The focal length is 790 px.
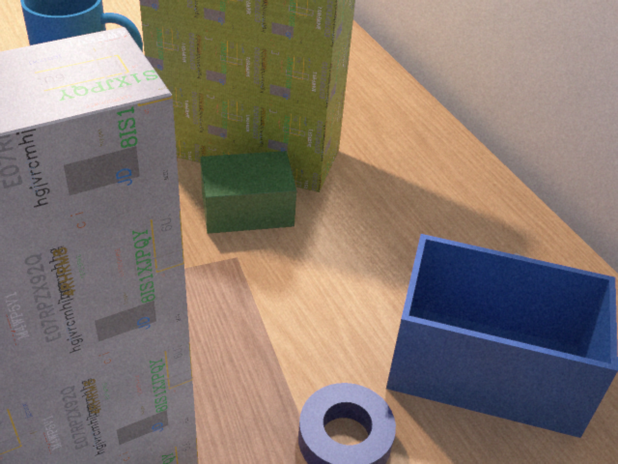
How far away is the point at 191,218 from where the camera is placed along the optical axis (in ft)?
2.175

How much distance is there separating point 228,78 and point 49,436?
339mm

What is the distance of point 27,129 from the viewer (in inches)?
11.11

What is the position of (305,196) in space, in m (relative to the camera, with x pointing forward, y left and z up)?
(0.692, 0.003, 0.031)

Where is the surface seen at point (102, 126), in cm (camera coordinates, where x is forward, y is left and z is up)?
(29.7, 7.8, 4.0)

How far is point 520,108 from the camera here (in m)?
0.724

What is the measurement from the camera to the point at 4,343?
0.345 meters

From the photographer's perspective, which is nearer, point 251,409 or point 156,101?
point 156,101

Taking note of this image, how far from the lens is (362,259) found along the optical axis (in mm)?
641

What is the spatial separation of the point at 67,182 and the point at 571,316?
0.392 metres

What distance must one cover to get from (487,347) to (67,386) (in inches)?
10.06

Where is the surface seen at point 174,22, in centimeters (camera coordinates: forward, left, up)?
(62.3, 10.6, 16.5)

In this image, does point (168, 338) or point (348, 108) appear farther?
point (348, 108)

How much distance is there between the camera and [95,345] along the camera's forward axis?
1.228 feet

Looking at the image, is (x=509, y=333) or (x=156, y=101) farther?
(x=509, y=333)

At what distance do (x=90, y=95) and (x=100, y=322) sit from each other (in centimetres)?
11.6

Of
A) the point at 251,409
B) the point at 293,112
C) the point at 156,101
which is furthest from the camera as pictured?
the point at 293,112

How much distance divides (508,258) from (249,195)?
20.9 centimetres

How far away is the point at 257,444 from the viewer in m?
0.513

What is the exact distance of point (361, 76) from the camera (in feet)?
2.739

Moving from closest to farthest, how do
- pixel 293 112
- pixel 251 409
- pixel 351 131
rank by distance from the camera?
1. pixel 251 409
2. pixel 293 112
3. pixel 351 131

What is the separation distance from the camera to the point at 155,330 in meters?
0.389

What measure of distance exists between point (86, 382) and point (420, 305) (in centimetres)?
28.7
